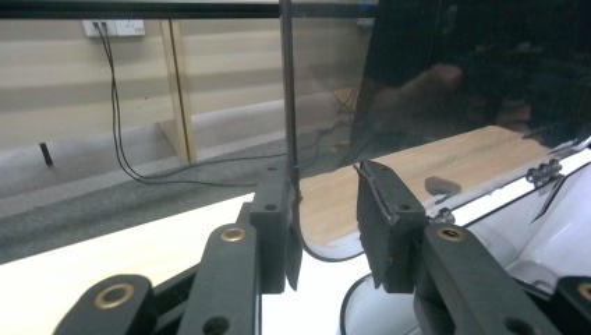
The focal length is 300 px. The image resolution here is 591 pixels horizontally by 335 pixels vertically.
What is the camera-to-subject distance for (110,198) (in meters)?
1.207

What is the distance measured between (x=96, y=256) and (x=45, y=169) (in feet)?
4.655

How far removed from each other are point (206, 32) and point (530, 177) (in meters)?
1.215

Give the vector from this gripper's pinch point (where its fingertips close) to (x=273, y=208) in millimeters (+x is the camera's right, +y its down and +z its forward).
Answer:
(-15, 3, -33)

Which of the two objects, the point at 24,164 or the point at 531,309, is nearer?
the point at 531,309

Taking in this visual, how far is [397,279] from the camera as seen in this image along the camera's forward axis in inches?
3.15

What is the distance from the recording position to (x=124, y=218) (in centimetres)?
113.6

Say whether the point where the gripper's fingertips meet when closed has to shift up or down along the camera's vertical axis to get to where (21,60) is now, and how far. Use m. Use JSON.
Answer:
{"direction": "up", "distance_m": 0.328}

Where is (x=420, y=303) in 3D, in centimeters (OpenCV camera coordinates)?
(3.0, 3.3, 7.3)

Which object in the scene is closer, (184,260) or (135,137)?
(184,260)

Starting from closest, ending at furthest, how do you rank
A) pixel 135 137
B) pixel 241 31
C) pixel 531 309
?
pixel 531 309 < pixel 241 31 < pixel 135 137

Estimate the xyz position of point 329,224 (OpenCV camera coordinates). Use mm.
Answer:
(12, 20, 108)

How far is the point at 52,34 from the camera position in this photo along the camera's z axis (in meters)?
0.902

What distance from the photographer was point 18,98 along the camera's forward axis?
3.107ft

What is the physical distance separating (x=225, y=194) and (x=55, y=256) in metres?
1.061

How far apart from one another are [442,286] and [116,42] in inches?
47.60

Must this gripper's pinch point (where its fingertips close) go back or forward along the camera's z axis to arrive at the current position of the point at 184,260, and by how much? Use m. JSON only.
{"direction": "forward", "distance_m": 0.131}

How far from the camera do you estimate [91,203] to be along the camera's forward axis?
3.878ft

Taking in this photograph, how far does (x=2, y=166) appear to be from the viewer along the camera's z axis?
129.4 centimetres

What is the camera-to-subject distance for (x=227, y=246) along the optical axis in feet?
0.218

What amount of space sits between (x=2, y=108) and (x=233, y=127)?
97.4 cm

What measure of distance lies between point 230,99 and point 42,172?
0.863 m

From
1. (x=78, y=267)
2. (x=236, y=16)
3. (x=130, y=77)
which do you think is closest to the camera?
(x=78, y=267)

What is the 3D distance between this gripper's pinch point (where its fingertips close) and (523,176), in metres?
0.147

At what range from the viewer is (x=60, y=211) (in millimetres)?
1139

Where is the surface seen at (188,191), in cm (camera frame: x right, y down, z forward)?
(-45.4, 10.2, 128.1)
